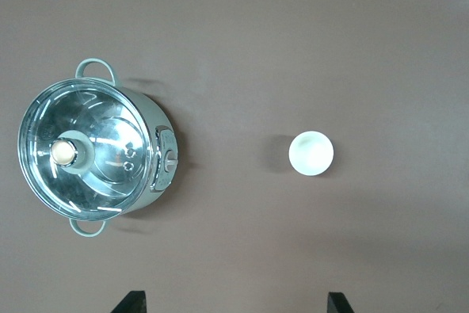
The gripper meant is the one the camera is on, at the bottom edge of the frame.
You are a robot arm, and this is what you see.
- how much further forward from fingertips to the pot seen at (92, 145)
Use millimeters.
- Something like 338 millimeters.
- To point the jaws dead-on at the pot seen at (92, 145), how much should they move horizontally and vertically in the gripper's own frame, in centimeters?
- It's 25.4 centimeters left and 10.9 centimeters up.
